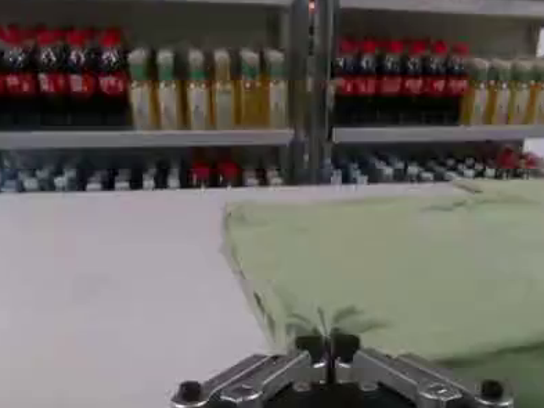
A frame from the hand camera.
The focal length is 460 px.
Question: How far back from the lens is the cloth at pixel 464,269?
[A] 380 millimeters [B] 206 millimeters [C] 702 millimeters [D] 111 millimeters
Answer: A

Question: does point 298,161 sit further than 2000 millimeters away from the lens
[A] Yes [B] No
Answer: B

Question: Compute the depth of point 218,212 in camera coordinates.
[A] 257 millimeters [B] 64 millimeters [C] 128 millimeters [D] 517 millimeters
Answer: D

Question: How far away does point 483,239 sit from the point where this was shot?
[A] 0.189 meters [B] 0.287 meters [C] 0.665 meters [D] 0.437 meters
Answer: D

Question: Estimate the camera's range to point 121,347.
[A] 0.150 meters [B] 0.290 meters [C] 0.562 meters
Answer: B

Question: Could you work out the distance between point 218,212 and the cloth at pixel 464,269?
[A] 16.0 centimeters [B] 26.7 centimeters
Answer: B

